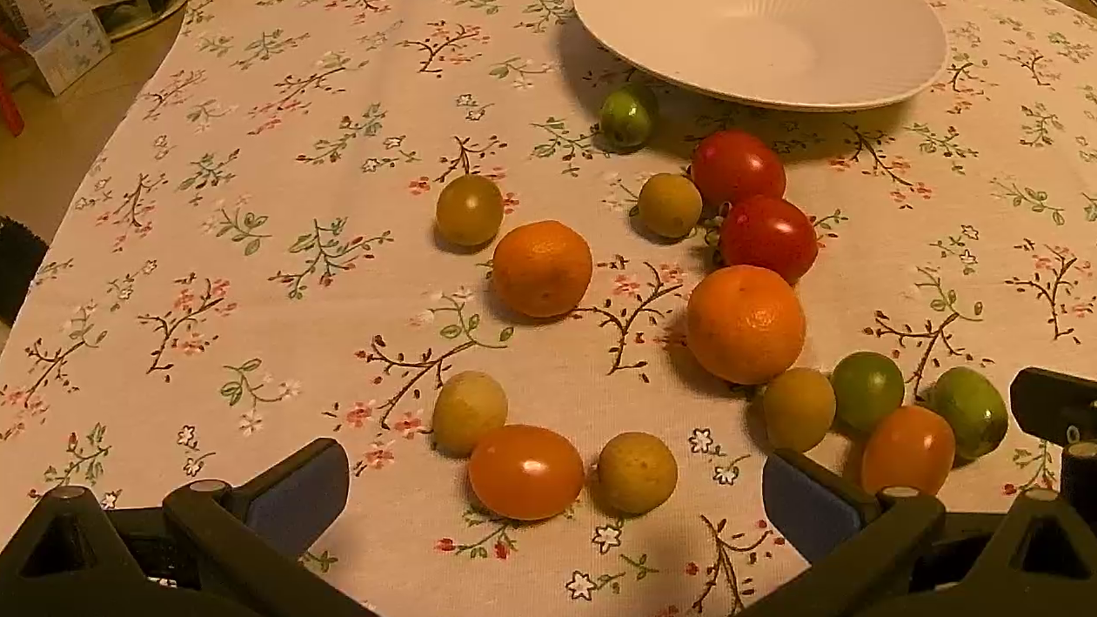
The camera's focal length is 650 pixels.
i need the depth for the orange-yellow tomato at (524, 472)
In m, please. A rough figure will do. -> 0.19m or so.
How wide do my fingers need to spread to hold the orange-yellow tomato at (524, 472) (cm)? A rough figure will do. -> About 4cm.
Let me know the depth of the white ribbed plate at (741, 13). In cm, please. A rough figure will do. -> Estimated at 36cm.
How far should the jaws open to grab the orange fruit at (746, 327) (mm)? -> It measures about 41mm.
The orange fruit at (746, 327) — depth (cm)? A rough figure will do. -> It's roughly 21cm from the lens.
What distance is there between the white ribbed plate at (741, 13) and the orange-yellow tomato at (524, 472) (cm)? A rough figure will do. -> Around 31cm.
